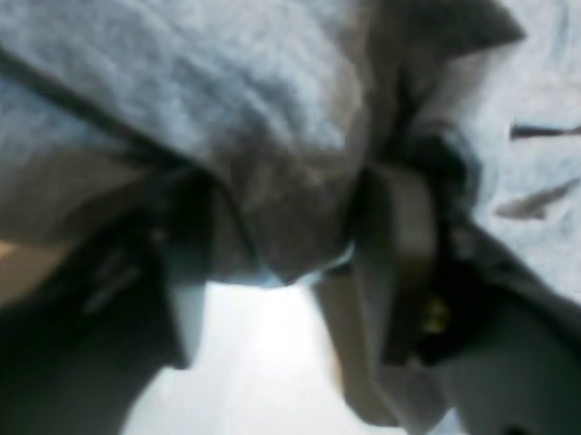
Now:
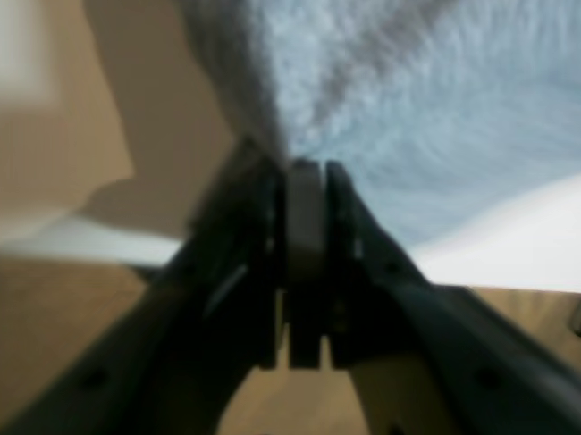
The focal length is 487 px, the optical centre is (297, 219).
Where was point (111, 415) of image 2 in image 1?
on the gripper
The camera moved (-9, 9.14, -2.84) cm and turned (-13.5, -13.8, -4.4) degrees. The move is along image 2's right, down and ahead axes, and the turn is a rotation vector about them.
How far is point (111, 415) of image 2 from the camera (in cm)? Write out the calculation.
In image 1: it moves with the camera, so can't triangulate
Depth ≈ 5.8 cm
